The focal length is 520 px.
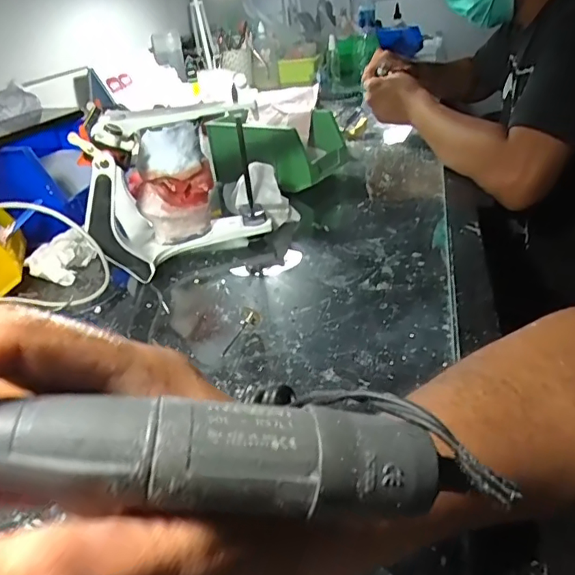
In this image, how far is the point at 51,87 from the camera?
95.1cm

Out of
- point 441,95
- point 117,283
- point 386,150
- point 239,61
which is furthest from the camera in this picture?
point 239,61

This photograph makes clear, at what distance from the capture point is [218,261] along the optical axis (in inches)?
22.62

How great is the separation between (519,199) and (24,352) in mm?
729

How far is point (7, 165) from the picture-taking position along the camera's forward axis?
568 millimetres

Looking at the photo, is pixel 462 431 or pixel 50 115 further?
pixel 50 115

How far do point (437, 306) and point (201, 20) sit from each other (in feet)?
4.189

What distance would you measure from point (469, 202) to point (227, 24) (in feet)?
4.119

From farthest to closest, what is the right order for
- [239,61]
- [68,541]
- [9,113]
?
1. [239,61]
2. [9,113]
3. [68,541]

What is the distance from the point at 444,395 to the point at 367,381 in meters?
0.130

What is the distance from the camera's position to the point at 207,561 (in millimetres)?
125

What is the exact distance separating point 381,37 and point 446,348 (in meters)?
1.861

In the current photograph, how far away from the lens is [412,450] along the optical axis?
13.6cm

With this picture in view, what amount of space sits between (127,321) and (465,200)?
514 millimetres

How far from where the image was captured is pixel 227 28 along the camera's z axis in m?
1.675

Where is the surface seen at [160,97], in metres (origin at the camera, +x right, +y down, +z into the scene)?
(-0.261, -0.388, 1.068)

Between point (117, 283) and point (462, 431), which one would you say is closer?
point (462, 431)

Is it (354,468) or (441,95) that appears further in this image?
(441,95)

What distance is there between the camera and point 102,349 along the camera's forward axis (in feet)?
0.445

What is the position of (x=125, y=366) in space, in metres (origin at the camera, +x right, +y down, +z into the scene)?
(-0.043, 0.021, 0.138)

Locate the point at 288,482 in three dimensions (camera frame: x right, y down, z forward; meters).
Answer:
(0.000, 0.047, 0.125)

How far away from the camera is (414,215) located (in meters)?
0.602

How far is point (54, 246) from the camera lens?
21.36 inches
